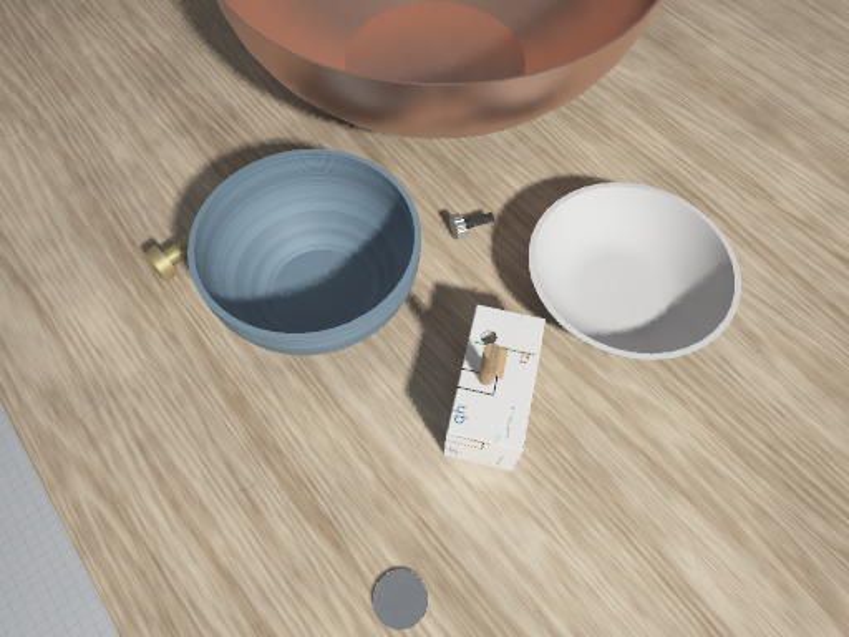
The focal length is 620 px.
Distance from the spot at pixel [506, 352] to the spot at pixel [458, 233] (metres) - 0.09 m
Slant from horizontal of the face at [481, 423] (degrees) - 0 deg
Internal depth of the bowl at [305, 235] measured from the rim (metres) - 0.05 m
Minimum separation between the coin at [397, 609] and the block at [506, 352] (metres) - 0.05 m
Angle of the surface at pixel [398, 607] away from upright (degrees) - 90 deg
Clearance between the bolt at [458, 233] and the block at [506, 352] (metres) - 0.06 m
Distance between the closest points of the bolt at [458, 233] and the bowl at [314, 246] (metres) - 0.03 m
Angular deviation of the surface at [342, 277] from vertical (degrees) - 90 deg
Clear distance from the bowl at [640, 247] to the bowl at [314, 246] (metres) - 0.06 m
